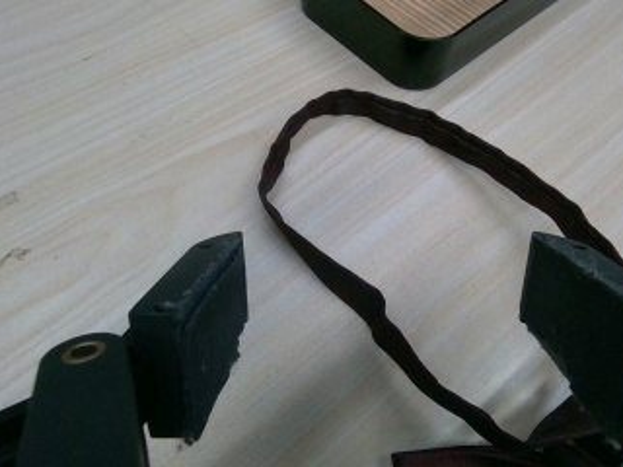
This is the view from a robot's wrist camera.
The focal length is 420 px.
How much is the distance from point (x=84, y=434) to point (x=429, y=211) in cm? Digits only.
15.0
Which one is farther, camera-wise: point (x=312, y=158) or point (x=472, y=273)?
point (x=312, y=158)
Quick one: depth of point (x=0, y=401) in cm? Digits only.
14.6
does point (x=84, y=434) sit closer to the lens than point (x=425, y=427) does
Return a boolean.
True
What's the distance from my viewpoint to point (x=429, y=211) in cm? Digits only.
17.6
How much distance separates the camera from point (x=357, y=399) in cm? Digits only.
14.3
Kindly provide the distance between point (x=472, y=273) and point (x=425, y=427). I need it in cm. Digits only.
6.1
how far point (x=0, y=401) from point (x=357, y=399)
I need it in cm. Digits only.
11.6
